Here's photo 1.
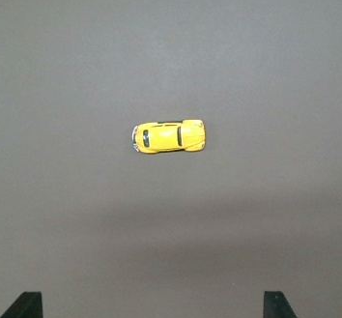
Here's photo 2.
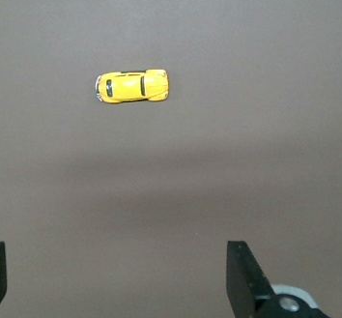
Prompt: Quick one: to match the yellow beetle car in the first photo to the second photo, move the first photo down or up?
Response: up

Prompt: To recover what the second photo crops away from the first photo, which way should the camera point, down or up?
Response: up

